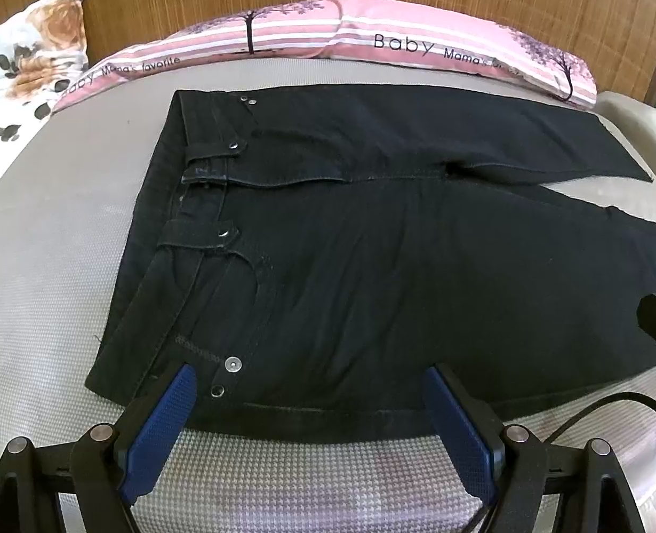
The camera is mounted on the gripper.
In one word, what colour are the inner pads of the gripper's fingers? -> Blue
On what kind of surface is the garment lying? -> A light, textured fabric surface
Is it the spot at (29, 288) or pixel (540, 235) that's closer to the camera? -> The spot at (29, 288).
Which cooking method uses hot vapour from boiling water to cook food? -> Steaming
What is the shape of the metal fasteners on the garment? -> Round
